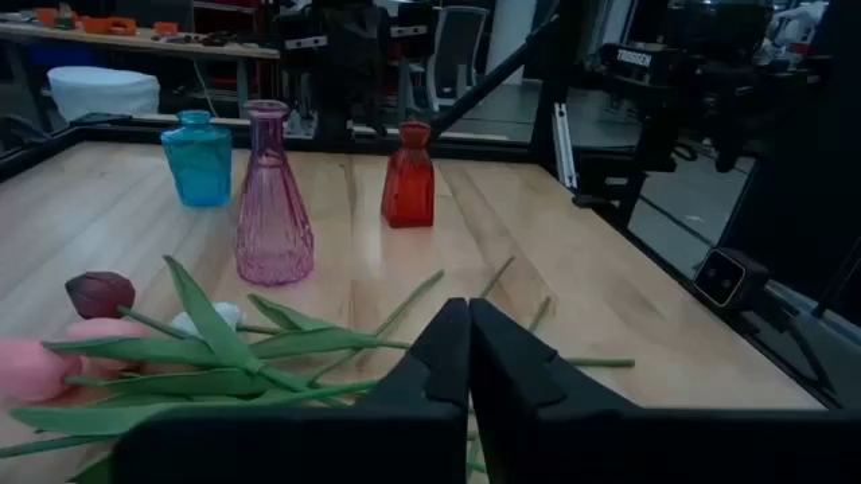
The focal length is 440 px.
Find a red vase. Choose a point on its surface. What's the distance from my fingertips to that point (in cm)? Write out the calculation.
Where the fingertips would meet: pixel (473, 322), depth ≈ 11.0 cm
Red vase: pixel (408, 194), depth ≈ 48.4 cm
Forward = object depth − fingertip depth = 48.4 − 11.0 = 37.4 cm
Right of the fingertips ≈ -3.8 cm
Down from the fingertips ≈ -7.7 cm
Total distance = √(forward² + right² + down²) = √(37.4² + (-3.8)² + (-7.7)²) = 38.4 cm
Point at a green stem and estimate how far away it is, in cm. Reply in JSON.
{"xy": [494, 280], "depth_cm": 42.0}
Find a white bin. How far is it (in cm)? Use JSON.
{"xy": [90, 89], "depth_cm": 202.4}
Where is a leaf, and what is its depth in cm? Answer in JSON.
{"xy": [232, 350], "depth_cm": 27.0}
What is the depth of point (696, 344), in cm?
36.7
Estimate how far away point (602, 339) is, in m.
0.360
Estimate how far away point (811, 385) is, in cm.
33.2
